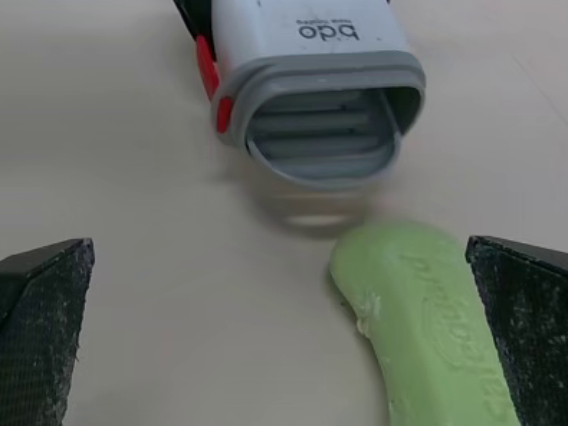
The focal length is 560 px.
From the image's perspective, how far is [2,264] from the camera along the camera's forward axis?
78mm

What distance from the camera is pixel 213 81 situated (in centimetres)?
19.1

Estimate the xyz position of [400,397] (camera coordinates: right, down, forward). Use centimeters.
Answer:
(3.1, 5.0, 15.6)

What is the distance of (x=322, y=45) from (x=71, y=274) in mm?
113

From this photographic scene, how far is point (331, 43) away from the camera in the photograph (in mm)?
173

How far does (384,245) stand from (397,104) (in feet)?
0.158

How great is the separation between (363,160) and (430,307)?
0.050 meters

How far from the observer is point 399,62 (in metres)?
0.174

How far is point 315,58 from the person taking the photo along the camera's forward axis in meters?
0.169

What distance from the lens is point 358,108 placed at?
0.190 metres

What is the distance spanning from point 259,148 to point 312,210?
38 mm

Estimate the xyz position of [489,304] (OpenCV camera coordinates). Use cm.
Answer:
(3.5, 1.6, 9.9)

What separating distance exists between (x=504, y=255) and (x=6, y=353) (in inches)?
2.93

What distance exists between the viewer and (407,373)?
0.508 feet

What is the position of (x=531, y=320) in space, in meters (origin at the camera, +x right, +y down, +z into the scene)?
(0.036, 0.016, 0.085)

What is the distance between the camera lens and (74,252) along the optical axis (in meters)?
0.091

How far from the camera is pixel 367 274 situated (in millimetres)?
173
